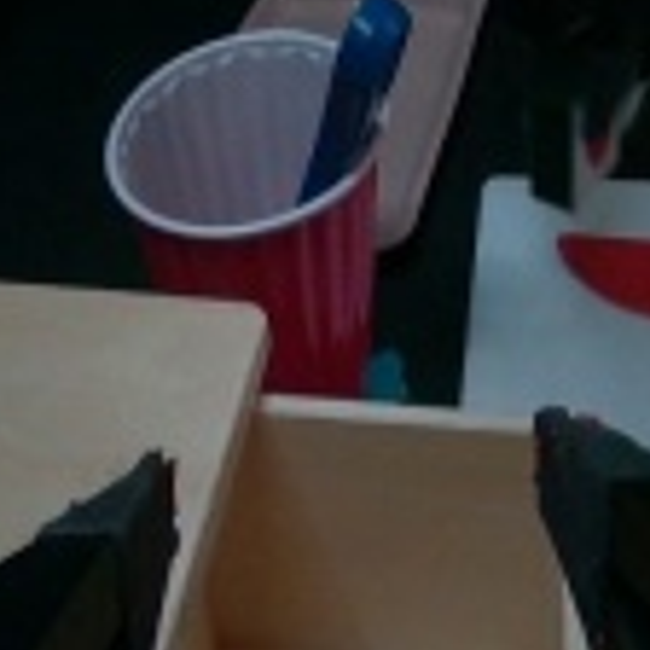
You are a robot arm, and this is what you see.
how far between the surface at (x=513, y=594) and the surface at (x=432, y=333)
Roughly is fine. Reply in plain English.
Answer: About 13 centimeters apart.
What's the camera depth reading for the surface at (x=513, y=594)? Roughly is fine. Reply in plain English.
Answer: Roughly 25 centimeters.
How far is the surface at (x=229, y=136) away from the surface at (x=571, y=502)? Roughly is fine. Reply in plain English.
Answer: Somewhere around 22 centimeters.
